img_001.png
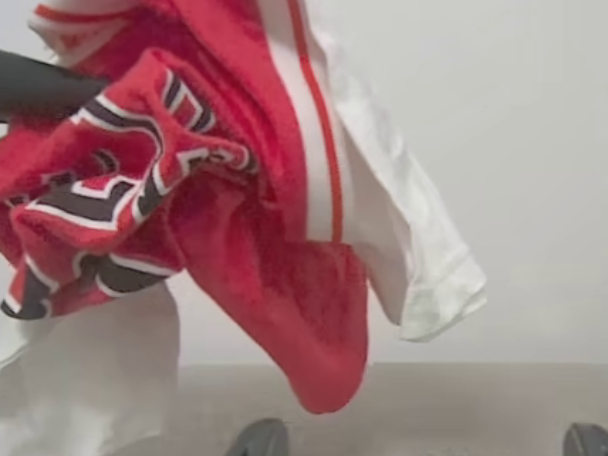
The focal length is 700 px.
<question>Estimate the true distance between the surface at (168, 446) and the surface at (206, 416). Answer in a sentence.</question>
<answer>The Euclidean distance from the surface at (168, 446) to the surface at (206, 416) measures 3.4 centimeters.</answer>
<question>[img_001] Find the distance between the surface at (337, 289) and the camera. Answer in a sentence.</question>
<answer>From the lens, the surface at (337, 289) is about 28.7 centimeters away.</answer>
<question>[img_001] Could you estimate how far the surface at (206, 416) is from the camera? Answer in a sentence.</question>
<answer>The range from the camera to the surface at (206, 416) is 42.2 centimeters.</answer>
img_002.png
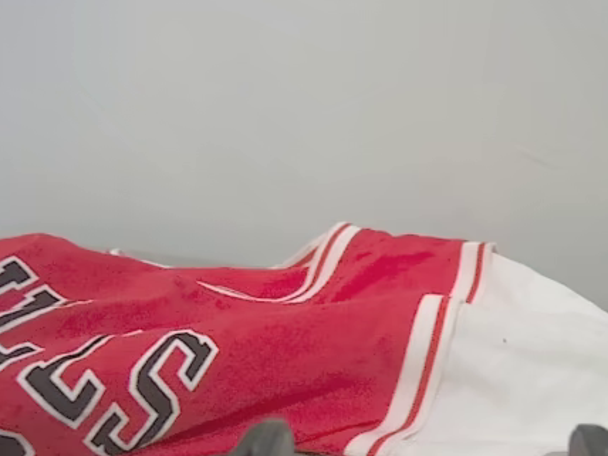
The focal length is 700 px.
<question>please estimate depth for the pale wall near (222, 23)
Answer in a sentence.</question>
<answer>The distance from the camera to the pale wall near (222, 23) is 60.3 centimeters.</answer>
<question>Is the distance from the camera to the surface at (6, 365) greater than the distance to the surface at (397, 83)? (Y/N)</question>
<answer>N.</answer>
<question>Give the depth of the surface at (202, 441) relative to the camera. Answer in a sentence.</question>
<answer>Measured from the camera, the surface at (202, 441) is 29.0 centimeters away.</answer>
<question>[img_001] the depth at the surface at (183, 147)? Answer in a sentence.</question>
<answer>The distance between the lens and the surface at (183, 147) is 23.8 centimeters.</answer>
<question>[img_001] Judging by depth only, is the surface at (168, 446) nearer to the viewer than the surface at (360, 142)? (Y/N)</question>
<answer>N.</answer>
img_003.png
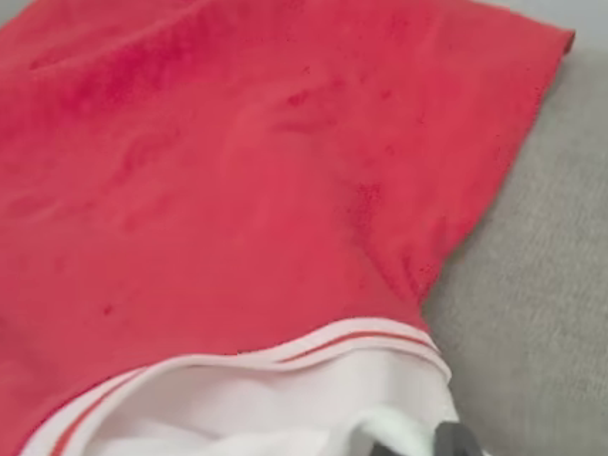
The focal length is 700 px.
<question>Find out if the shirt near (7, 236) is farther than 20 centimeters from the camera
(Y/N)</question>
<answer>Y.</answer>
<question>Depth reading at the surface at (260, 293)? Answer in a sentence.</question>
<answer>The distance between the camera and the surface at (260, 293) comes out to 24.6 centimeters.</answer>
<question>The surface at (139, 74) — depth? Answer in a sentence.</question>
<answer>The camera depth at the surface at (139, 74) is 35.6 centimeters.</answer>
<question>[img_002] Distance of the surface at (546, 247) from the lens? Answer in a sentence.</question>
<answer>Along the camera's viewing axis, the surface at (546, 247) is 57.2 centimeters out.</answer>
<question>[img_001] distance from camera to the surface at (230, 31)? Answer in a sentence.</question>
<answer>The z-distance from the camera to the surface at (230, 31) is 24.6 centimeters.</answer>
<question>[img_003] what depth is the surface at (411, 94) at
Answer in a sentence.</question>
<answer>Along the camera's viewing axis, the surface at (411, 94) is 32.3 centimeters out.</answer>
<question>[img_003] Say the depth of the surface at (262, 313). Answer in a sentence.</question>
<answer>Measured from the camera, the surface at (262, 313) is 23.9 centimeters away.</answer>
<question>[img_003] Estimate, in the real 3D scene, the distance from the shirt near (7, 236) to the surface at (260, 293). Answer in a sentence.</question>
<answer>As the crow flies, the shirt near (7, 236) to the surface at (260, 293) is 11.3 centimeters.</answer>
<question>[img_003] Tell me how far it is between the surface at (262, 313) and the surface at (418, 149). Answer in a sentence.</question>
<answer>The straight-line distance between the surface at (262, 313) and the surface at (418, 149) is 10.4 centimeters.</answer>
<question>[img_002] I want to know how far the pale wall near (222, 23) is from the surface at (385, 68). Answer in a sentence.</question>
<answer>Measured point to point, the pale wall near (222, 23) and the surface at (385, 68) are 13.7 centimeters apart.</answer>
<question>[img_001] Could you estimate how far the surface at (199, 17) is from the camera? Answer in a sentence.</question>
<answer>The surface at (199, 17) has a depth from the camera of 24.4 centimeters.</answer>
